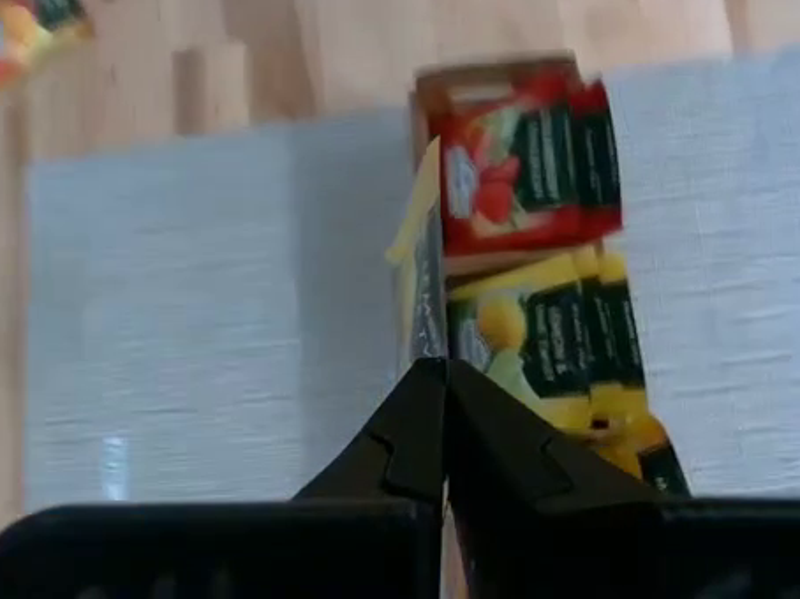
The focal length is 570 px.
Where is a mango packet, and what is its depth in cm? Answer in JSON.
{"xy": [22, 18], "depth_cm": 34.3}
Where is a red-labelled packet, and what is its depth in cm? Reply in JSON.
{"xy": [531, 166], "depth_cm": 23.7}
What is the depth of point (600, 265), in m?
0.229
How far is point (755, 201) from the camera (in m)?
0.291
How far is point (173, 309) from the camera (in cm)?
30.8
